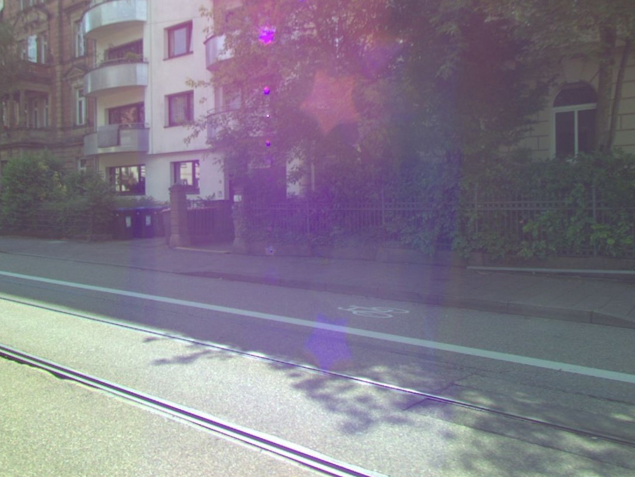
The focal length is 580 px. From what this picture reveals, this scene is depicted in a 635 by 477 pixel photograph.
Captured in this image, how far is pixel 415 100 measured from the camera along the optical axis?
11516 millimetres

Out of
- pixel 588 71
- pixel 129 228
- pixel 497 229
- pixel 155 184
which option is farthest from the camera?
pixel 155 184

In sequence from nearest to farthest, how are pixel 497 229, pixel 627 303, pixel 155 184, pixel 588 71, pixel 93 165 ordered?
pixel 627 303, pixel 497 229, pixel 588 71, pixel 155 184, pixel 93 165

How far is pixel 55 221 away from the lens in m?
20.3

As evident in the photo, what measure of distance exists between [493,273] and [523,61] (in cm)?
369

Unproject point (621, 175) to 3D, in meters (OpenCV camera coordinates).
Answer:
(4.86, -1.01, 9.84)

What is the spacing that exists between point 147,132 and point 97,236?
7501 millimetres

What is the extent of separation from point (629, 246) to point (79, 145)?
26361mm

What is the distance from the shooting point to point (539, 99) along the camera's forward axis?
35.1ft

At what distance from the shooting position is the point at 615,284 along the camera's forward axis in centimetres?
948

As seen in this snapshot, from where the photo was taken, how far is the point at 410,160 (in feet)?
41.2

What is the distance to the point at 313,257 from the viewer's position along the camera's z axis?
43.8 ft

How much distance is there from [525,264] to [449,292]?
2.53 meters

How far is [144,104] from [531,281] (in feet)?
67.5

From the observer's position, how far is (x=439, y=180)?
11.7m

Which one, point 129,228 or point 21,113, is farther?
point 21,113

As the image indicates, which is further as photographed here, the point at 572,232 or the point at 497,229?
the point at 497,229

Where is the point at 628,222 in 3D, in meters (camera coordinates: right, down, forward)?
(4.89, -0.27, 9.71)

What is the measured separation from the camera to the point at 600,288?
30.1 ft

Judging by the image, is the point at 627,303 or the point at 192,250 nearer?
the point at 627,303

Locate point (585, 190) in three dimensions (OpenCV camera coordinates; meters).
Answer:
(4.35, -0.79, 9.95)

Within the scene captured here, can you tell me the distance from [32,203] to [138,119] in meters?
7.24

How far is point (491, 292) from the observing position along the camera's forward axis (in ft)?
29.3
